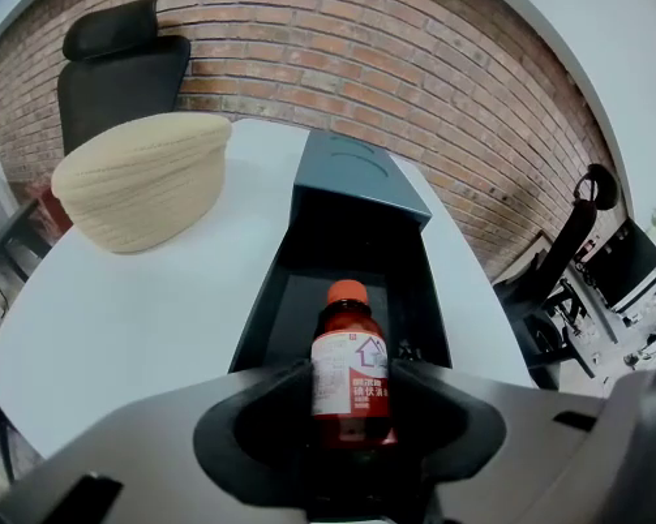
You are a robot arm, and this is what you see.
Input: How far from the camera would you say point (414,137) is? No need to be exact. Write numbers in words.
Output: Sixty centimetres
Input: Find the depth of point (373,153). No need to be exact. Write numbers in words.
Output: Thirty-one centimetres
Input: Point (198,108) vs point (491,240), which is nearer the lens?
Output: Point (198,108)
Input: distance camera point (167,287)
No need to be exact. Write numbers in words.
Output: Fifteen centimetres
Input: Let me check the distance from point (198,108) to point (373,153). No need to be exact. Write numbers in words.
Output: Sixty-six centimetres
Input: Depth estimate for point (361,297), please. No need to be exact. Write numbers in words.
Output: Twelve centimetres
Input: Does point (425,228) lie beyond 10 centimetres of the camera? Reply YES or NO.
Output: YES
